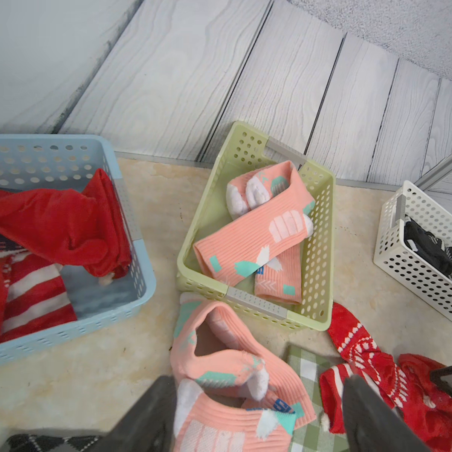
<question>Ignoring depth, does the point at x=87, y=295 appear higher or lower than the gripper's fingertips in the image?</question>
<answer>higher</answer>
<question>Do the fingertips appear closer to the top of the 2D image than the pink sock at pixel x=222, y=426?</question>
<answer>yes</answer>
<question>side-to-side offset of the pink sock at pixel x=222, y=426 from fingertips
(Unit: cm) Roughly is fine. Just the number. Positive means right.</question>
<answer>-3</answer>
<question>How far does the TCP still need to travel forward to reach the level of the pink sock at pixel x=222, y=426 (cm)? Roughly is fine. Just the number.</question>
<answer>8</answer>
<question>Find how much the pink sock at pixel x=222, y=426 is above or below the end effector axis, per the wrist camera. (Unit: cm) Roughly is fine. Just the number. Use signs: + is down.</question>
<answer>17</answer>
